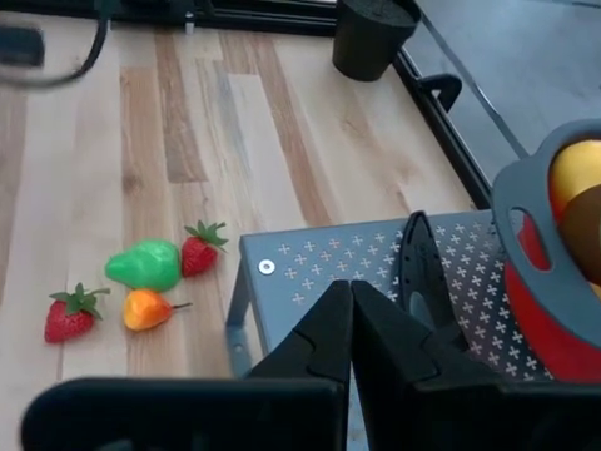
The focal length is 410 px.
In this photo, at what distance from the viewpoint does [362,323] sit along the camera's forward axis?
0.083m

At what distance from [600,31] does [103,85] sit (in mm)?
4142

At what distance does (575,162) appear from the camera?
0.217m

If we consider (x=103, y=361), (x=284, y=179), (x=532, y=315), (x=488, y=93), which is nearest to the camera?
(x=532, y=315)

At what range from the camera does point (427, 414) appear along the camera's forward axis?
5.2 cm

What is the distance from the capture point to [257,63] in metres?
0.571

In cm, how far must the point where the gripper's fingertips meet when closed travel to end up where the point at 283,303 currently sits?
11.7

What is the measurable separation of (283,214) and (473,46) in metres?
2.730

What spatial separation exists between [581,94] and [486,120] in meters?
0.960

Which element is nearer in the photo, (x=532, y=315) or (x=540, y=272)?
(x=540, y=272)

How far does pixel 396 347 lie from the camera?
6.7 centimetres

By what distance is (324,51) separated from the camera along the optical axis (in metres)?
0.628

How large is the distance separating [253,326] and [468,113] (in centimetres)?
215.1

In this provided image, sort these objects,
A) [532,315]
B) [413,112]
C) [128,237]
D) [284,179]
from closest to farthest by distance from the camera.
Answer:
[532,315] → [128,237] → [284,179] → [413,112]

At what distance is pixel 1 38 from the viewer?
0.877ft

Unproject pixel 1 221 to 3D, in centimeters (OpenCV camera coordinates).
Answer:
(-25.7, -0.4, 35.7)

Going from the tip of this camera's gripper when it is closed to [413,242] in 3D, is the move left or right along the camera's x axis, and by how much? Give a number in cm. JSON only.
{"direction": "right", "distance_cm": 5.7}

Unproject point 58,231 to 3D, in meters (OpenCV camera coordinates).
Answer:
(-0.213, 0.005, 0.363)

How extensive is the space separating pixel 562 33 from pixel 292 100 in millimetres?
3522

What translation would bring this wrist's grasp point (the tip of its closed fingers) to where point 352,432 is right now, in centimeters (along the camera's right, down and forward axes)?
(1.1, 7.8, 8.0)

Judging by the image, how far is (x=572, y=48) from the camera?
2.966m

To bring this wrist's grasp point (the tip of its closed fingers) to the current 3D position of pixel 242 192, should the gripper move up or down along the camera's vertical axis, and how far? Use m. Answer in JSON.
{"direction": "up", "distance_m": 0.054}

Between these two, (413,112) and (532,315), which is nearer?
(532,315)

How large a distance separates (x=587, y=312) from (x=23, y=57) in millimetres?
354

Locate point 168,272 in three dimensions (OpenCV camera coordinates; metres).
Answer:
(-0.111, 0.040, 0.347)

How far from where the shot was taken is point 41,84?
0.458m

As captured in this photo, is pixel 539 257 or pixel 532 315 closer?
pixel 539 257
